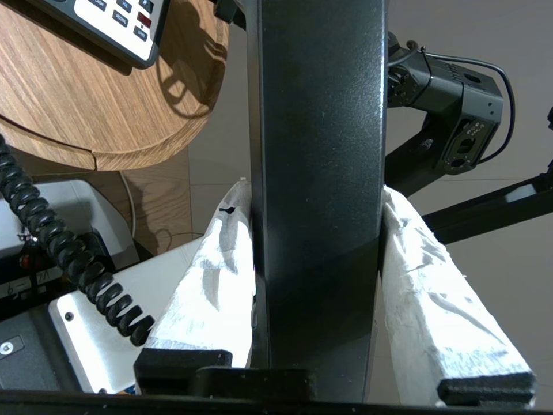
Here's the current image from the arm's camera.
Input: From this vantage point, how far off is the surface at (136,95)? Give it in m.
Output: 0.372
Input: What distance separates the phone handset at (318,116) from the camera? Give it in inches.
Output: 4.6
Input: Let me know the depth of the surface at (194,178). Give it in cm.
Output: 133.6
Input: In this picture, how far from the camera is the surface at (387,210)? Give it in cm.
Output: 12.9
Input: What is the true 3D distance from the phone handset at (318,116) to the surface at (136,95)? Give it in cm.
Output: 30.8
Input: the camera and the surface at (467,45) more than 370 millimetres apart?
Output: yes
